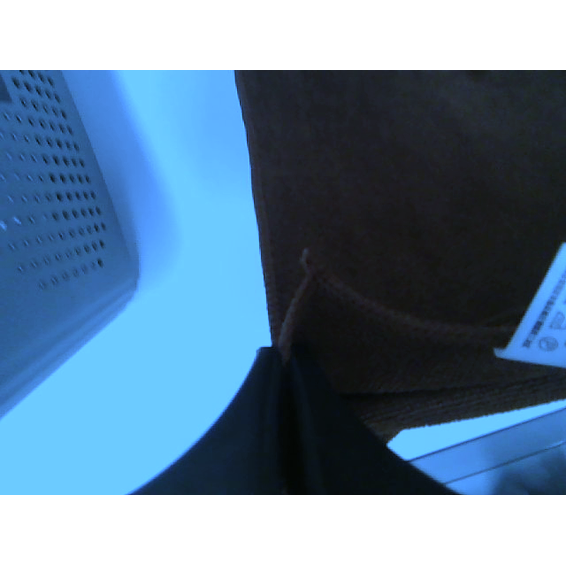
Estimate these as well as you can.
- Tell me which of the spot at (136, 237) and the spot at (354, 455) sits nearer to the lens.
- The spot at (354, 455)
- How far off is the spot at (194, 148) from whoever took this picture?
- About 30.3 centimeters
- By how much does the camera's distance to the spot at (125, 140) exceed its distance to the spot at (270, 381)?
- About 20.8 centimeters
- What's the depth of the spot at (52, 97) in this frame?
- About 25.4 centimeters
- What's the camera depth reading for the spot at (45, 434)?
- About 34.7 centimeters
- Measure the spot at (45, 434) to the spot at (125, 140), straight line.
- About 23.7 centimeters
